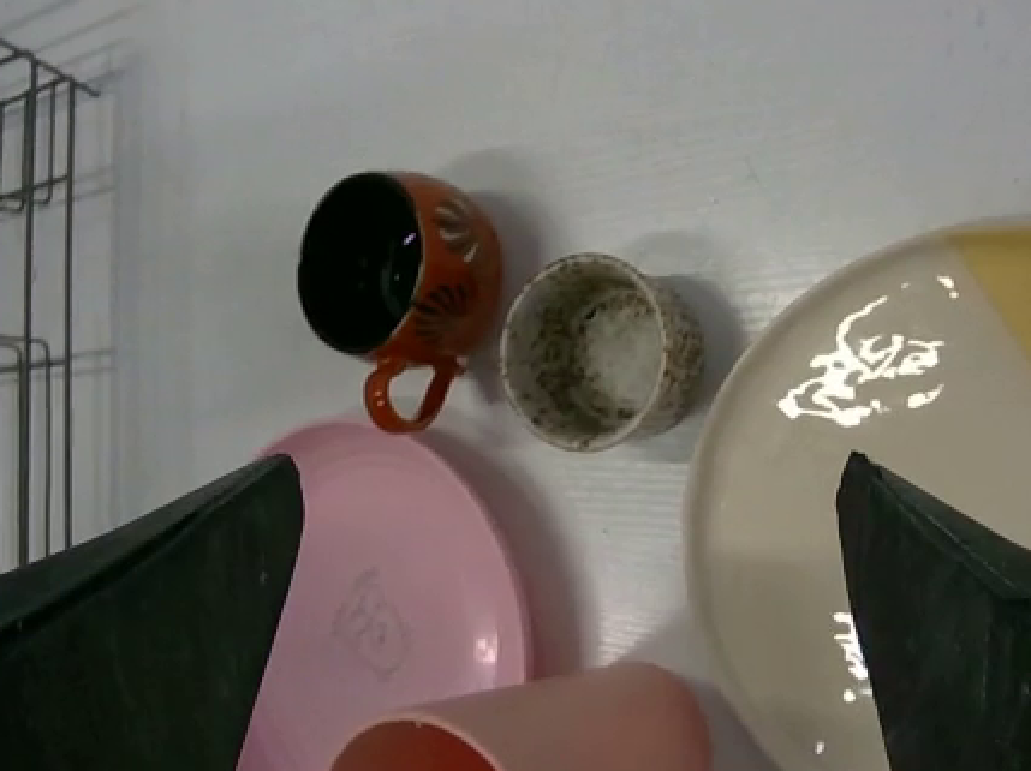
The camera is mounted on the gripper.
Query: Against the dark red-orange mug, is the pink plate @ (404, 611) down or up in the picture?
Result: down
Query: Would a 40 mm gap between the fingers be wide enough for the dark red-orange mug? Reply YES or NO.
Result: NO
